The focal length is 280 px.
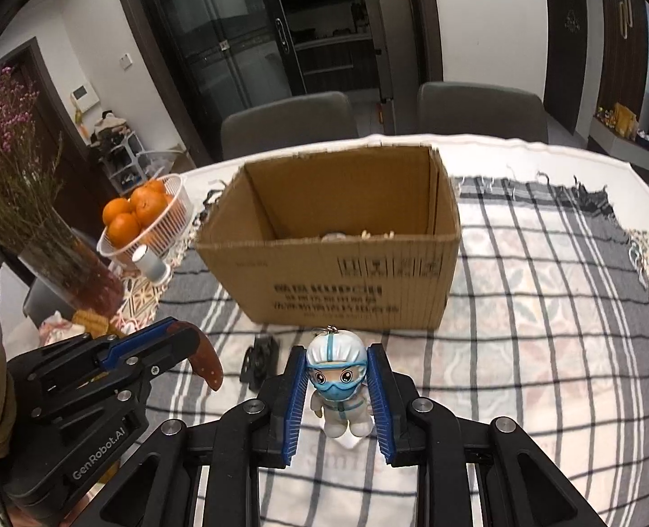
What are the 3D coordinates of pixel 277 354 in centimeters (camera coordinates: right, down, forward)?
(-5.6, 10.7, 31.5)

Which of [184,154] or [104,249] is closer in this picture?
[104,249]

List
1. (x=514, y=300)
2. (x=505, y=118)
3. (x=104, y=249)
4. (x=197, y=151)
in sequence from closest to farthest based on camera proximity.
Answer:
(x=514, y=300), (x=104, y=249), (x=505, y=118), (x=197, y=151)

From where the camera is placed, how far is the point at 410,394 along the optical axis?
3.27 inches

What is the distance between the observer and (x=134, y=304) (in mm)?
442

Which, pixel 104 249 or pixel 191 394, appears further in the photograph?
pixel 104 249

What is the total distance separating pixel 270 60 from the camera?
47.14 inches

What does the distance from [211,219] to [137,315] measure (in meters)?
0.306

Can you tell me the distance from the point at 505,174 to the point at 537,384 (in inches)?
15.57

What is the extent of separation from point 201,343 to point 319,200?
0.808 ft

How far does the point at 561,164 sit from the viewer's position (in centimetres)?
43.2

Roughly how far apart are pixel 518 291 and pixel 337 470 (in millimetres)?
300

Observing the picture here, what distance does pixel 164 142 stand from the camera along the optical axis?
4.957 ft

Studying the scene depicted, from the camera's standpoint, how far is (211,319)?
1.225ft

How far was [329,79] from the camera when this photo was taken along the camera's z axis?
2763 mm

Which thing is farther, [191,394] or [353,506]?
[191,394]

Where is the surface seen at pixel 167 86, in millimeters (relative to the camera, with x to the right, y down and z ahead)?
(-955, -1085, 1240)

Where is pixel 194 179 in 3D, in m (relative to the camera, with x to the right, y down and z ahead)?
(-0.361, -0.238, 0.694)

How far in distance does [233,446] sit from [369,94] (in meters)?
3.437

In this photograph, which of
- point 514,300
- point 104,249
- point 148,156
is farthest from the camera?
point 148,156

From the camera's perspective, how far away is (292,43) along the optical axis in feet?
3.616

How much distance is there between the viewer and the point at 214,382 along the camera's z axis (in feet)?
0.564

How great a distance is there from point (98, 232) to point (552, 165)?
225.0 cm
